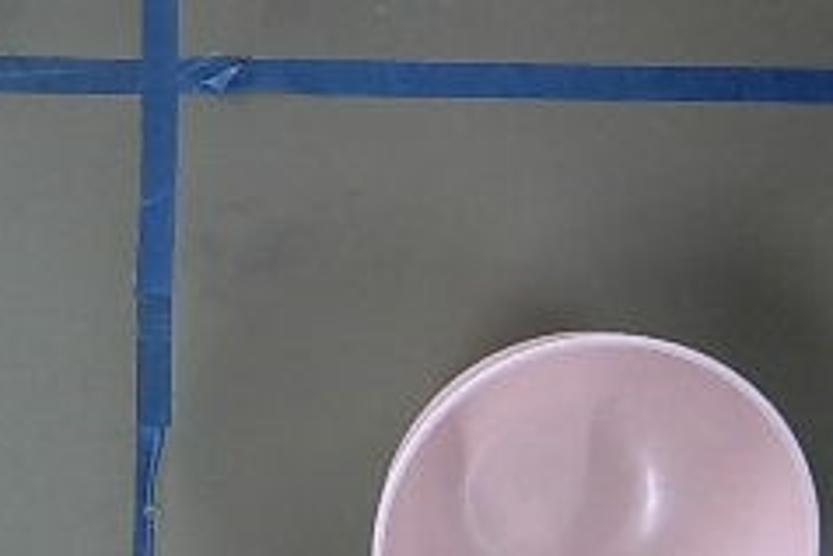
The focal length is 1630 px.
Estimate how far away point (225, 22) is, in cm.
44.4
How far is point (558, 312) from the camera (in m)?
0.468
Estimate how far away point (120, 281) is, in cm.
45.6
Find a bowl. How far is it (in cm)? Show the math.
Location: (600, 515)
Endpoints: (372, 549), (817, 549)
Apparent span = 817 − 372 = 445 px
True span ≈ 11.8 cm
Distance from the camera = focal length × true span / apparent span = 1630 × 11.8 / 445 = 43.2 cm
